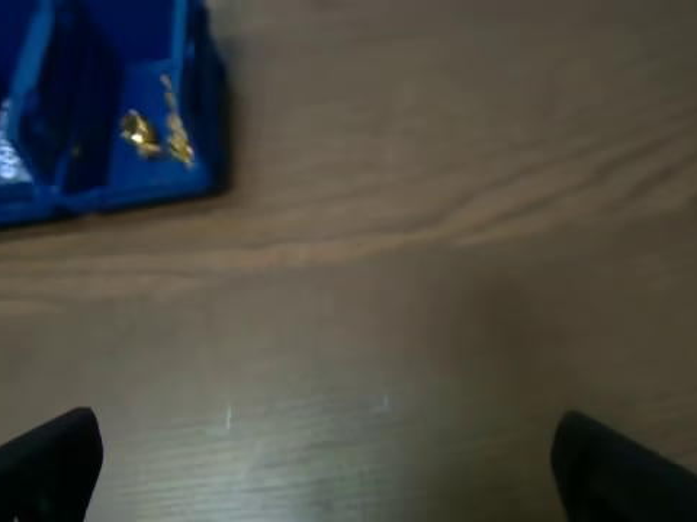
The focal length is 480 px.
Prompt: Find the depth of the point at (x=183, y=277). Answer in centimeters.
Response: About 29.4 cm from the camera.

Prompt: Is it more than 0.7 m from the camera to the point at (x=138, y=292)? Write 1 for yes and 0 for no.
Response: 0

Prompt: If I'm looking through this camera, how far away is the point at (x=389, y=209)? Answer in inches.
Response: That's 12.1 in.

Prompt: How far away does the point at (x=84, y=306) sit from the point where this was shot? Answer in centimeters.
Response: The point at (x=84, y=306) sits about 29.0 cm away.

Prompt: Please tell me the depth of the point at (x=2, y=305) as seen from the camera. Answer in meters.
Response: Roughly 0.295 m.

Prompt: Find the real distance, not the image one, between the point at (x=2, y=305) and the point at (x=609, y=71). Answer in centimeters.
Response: Somewhere around 44.5 cm.

